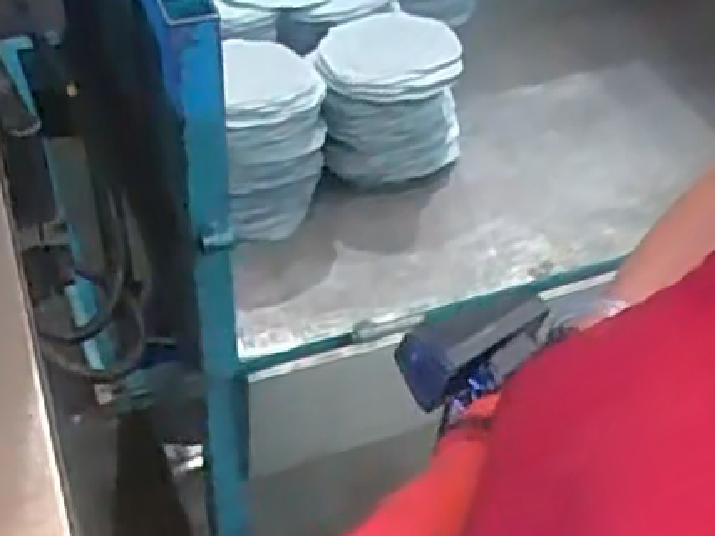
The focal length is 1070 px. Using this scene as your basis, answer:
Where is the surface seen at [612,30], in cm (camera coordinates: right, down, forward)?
(36.8, -34.2, 153.0)

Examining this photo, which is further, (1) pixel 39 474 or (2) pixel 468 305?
(2) pixel 468 305

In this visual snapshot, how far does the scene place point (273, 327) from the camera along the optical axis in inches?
42.10

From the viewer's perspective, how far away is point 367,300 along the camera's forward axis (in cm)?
110.0

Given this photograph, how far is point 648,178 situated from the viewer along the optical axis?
1.256 metres

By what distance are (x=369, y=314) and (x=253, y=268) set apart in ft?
0.512

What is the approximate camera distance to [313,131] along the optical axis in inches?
44.13

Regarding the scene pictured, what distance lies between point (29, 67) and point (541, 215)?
0.697 metres

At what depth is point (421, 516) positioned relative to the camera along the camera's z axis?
14.39 inches

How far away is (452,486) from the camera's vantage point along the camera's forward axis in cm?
37.1

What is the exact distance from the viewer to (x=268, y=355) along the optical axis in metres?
1.048

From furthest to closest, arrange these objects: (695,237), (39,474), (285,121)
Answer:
(285,121), (39,474), (695,237)

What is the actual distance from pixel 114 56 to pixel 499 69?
50.8cm

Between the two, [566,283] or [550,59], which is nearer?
[566,283]

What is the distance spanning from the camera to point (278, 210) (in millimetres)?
1151

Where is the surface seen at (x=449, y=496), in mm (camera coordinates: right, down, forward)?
(32, 78, 368)

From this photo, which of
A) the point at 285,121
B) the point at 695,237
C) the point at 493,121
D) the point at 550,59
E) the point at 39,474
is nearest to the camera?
the point at 695,237

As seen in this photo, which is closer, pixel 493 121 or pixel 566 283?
pixel 566 283

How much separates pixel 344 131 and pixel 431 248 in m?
0.157

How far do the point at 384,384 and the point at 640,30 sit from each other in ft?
2.216

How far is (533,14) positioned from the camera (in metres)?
1.453

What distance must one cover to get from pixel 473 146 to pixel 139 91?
0.518 meters

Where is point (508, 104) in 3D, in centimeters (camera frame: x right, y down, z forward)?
(18.0, -19.6, 127.3)
